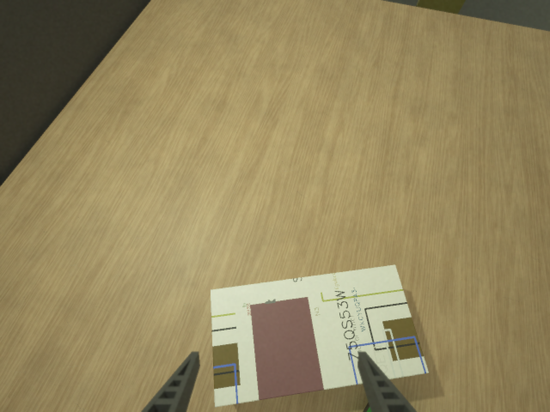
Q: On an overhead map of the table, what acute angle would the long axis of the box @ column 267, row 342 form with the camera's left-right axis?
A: 8°.
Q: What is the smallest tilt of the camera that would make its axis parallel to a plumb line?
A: 24°.
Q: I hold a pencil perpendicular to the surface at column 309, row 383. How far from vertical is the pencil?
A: 0°.
